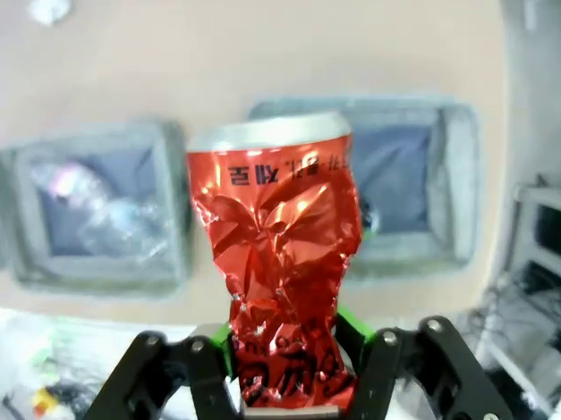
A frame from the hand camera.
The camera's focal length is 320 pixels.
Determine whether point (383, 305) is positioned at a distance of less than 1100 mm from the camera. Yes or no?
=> yes
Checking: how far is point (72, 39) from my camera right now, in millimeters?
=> about 362 mm
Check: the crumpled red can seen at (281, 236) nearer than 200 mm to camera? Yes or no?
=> yes
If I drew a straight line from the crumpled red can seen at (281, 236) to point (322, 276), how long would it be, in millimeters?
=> about 22 mm
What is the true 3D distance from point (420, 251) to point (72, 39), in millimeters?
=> about 597 mm
